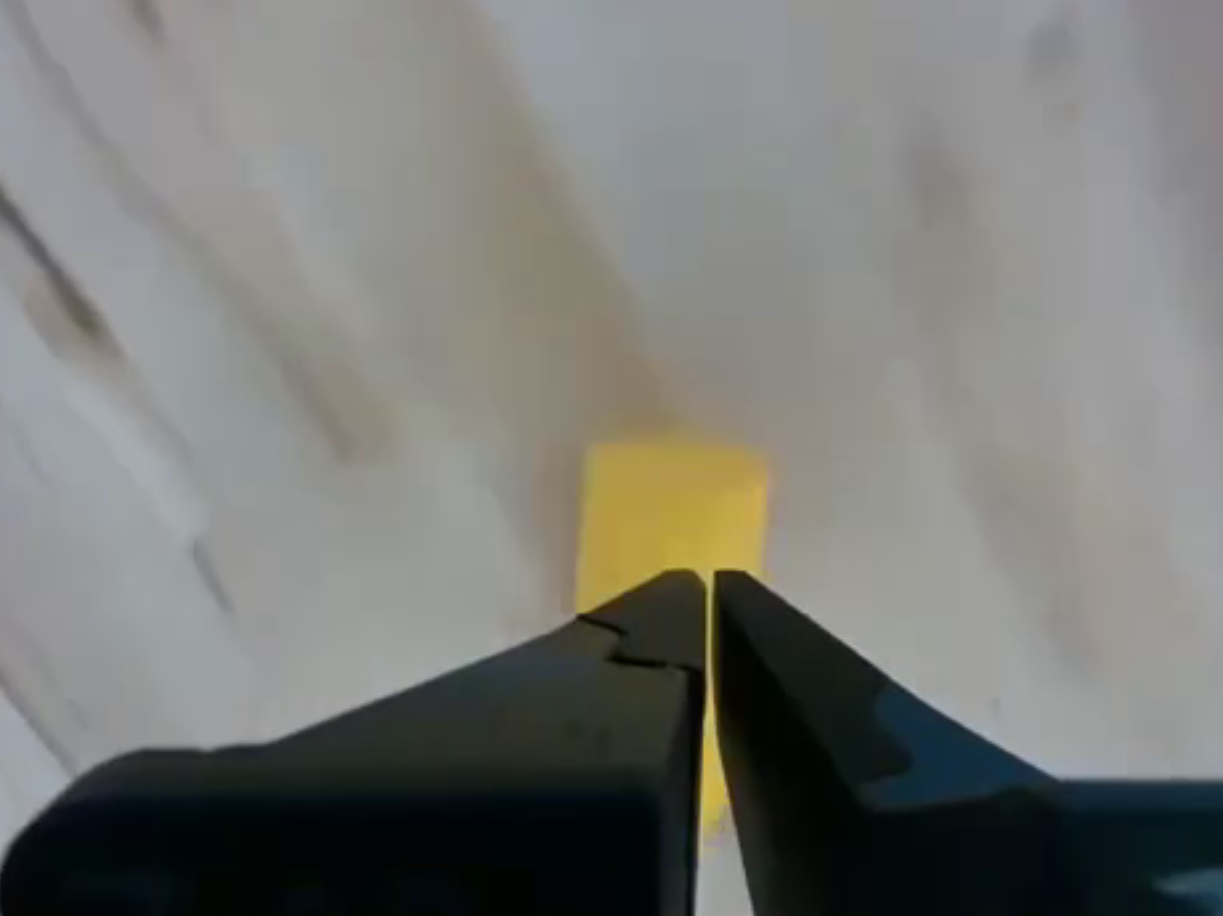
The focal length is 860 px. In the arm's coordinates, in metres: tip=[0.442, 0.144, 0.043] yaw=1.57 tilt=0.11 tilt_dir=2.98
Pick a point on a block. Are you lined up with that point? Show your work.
Block: pixel (672, 508)
Where the gripper would land: (681, 516)
Offset right in the picture ≈ -0.002 m
Offset up in the picture ≈ 0.001 m
Picture right, in the arm's axes = (cos(yaw), sin(yaw)) = (cos(1.57), sin(1.57)) = (0.001, 1.000)
Picture up, in the arm's axes = (-sin(yaw), cos(yaw)) = (-1.000, 0.001)
Move = offset right · picture right + offset up · picture up = -0.002 · (0.001, 1.000) + 0.001 · (-1.000, 0.001) = (-0.001, -0.002) m
Goal = tip + move = (0.442, 0.144) + (-0.001, -0.002) = (0.441, 0.142) m
Distance to move = √((-0.001)² + (-0.002)²) = 0.002 m
Lined up (within 0.02 m)? 0.002 < 0.02, so yes
